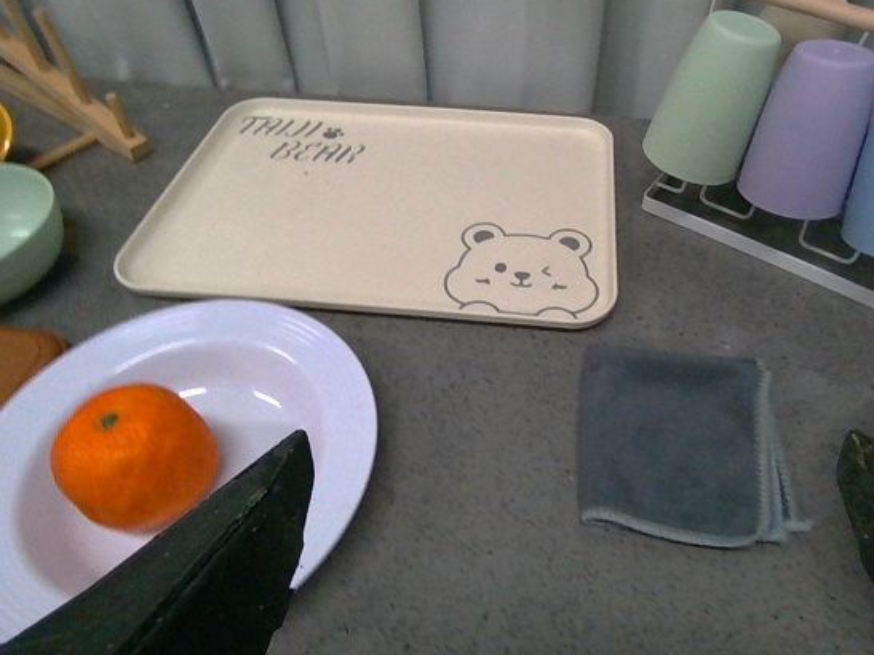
With col = int(2 * x / width), which index would the orange at (133, 457) get, column 0 or column 1? -> column 0
Panning which way, right or left, would carry the cup rack at (804, 248) out of view before it ever reaches the centre? -> left
